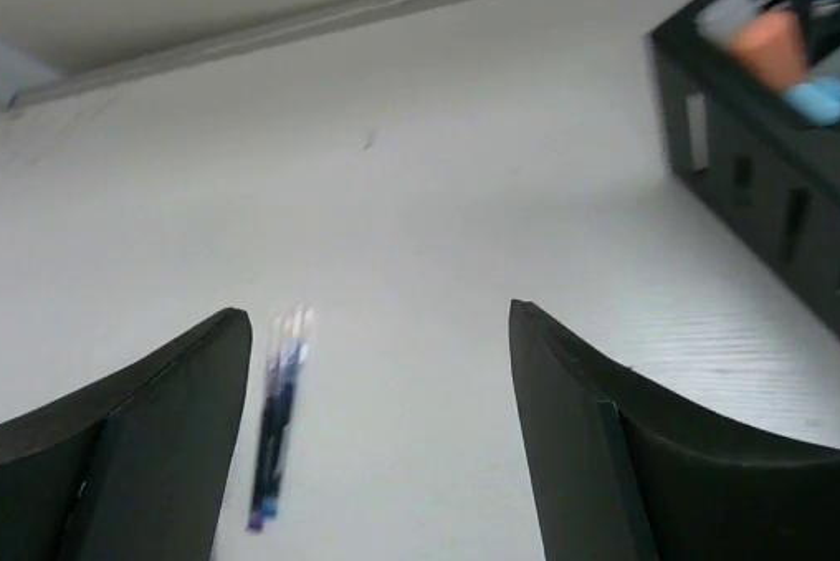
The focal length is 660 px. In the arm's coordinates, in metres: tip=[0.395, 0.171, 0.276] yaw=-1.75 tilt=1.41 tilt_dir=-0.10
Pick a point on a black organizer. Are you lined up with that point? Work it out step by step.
Black organizer: at (825, 202)
Going straight down, the gripper lands at: (588, 481)
Offset right in the image ≈ 0.121 m
Offset up in the image ≈ 0.073 m
Image right, in the arm's axes = (cos(yaw), sin(yaw)) = (cos(-1.75), sin(-1.75)) = (-0.178, -0.984)
Image up, in the arm's axes = (-sin(yaw), cos(yaw)) = (0.984, -0.178)
Move = offset right × image right + offset up × image up = 0.121 × (-0.178, -0.984) + 0.073 × (0.984, -0.178) = (0.050, -0.132) m
Goal = tip + move = (0.395, 0.171) + (0.050, -0.132) = (0.445, 0.039) m
Distance to move = √(0.050² + (-0.132)²) = 0.141 m
Lined up (within 0.02 m)? 0.141 ≥ 0.02, so no
